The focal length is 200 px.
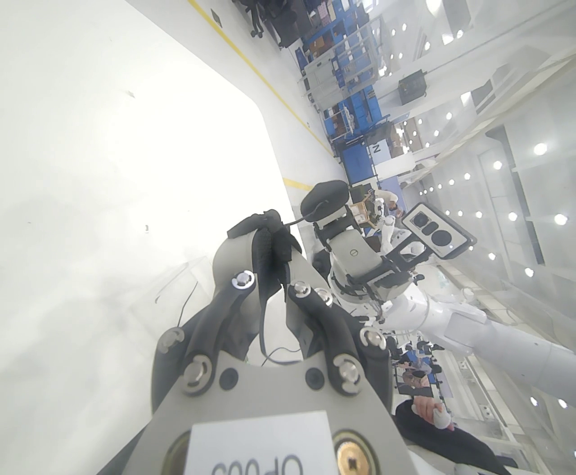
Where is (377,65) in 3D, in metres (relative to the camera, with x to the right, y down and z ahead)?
(2.159, -3.656, 4.297)

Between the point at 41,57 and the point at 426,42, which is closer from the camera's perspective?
the point at 41,57

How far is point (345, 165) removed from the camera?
5.93m

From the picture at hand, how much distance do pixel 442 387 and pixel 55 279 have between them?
6.64 metres

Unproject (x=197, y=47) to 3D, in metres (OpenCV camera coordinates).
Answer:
(-0.626, -1.487, 1.584)

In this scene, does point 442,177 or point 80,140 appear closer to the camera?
point 80,140

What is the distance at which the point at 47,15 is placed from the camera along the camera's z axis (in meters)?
0.23

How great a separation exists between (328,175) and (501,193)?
414.2 centimetres

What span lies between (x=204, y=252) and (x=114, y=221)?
132 mm

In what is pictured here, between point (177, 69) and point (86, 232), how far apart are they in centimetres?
37.2

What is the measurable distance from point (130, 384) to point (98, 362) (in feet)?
0.14

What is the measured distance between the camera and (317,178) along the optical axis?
3880 mm

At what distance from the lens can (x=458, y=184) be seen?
18.920 feet

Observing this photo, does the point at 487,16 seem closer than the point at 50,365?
No

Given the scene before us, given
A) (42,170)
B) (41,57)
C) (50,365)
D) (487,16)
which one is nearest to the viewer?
(50,365)

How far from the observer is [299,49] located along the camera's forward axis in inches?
173.65

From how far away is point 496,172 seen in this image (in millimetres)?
4788

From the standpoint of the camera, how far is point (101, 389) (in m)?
0.19

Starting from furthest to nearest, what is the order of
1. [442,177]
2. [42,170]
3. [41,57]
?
[442,177], [41,57], [42,170]

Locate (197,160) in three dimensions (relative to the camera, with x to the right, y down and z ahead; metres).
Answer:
(-0.152, -0.144, 0.383)

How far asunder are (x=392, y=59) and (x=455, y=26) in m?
1.19

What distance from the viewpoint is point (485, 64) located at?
402.6 centimetres

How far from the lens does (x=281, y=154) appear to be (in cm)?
259.2
